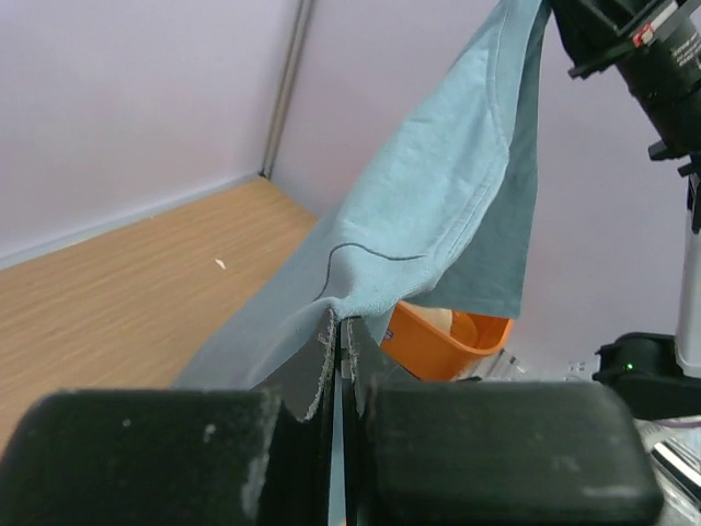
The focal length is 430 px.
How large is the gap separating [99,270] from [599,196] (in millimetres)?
910

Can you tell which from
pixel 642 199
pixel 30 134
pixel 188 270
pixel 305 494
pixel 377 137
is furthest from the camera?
pixel 377 137

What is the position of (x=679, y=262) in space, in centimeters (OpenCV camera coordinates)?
(55.3, -0.5, 71.6)

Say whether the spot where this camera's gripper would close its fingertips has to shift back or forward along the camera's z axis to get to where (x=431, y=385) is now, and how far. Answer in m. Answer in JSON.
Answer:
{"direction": "back", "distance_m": 0.115}

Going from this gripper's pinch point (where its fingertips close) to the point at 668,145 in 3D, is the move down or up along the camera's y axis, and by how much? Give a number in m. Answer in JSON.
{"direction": "up", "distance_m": 0.126}

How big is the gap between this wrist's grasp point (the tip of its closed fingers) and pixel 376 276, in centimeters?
2.7

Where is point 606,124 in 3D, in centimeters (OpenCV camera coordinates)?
(41.6, -23.0, 69.5)

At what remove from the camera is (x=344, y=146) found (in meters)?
1.016

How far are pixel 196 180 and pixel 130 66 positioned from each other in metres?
0.326

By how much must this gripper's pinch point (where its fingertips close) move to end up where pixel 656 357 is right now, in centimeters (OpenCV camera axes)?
(35.5, 8.8, 34.2)

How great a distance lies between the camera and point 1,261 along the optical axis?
73.8 cm

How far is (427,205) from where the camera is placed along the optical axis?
20.8 cm

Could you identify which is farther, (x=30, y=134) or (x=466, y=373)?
(x=466, y=373)

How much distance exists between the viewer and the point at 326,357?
3.93 inches

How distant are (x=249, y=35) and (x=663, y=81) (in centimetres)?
76.5

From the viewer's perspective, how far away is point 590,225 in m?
0.774

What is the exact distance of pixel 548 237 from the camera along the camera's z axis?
82.8 cm

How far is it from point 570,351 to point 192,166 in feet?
3.022

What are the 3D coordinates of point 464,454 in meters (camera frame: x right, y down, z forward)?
(0.008, 0.014, 0.031)

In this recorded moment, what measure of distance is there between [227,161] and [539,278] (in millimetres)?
768

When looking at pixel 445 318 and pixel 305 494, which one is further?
pixel 445 318

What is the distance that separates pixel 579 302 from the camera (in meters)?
0.845

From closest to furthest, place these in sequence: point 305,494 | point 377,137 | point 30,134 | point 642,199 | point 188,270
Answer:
point 305,494
point 30,134
point 642,199
point 188,270
point 377,137

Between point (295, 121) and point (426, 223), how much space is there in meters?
0.953

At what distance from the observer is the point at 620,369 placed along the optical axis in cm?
49.8

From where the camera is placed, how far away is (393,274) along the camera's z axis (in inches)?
6.87

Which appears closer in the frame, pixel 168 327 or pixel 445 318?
pixel 168 327
